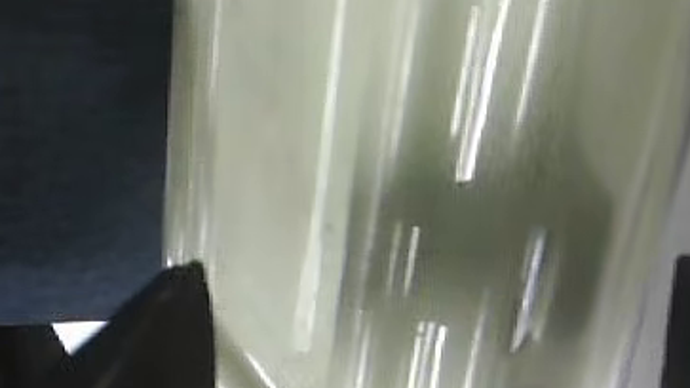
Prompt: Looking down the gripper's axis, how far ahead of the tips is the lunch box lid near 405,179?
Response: 1.4 centimetres

